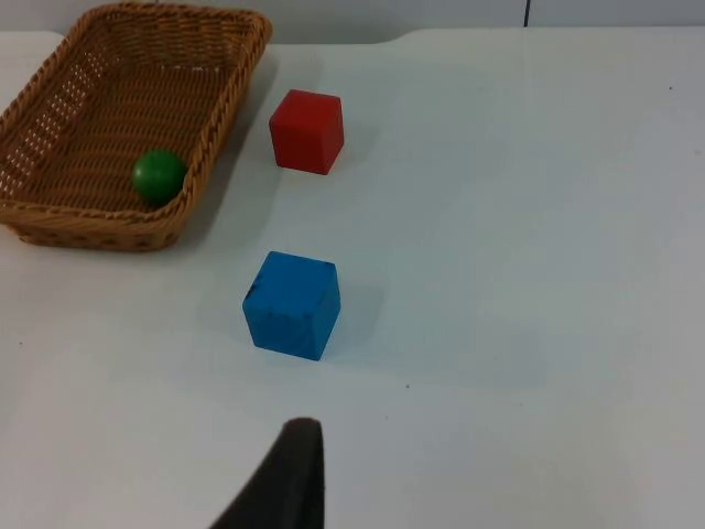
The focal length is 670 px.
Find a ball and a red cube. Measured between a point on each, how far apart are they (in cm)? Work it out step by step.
Ball: at (159, 173), depth ≈ 52.6 cm
Red cube: at (307, 130), depth ≈ 55.1 cm
Offset in the image plane ≈ 12.1 cm
Depth offset = 55.1 - 52.6 = 2.5 cm
Total distance = sqrt(offset in the image plane^2 + depth offset^2) = sqrt(12.1^2 + 2.5^2) = 12.4 cm
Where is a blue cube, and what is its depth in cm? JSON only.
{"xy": [293, 305], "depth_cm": 42.9}
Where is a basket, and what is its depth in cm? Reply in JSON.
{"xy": [220, 105], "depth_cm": 55.6}
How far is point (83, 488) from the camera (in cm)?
41.2
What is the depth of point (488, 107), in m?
0.630
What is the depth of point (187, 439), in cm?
42.8
